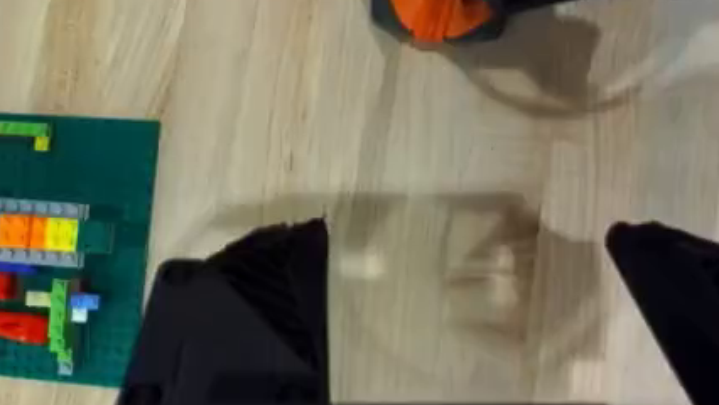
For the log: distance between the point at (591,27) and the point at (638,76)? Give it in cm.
3.8 cm
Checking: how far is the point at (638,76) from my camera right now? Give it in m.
0.353 m
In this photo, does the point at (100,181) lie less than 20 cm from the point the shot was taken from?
No
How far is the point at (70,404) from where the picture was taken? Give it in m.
0.362 m
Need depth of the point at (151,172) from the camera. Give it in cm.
36.8 cm
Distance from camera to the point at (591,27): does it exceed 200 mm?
Yes
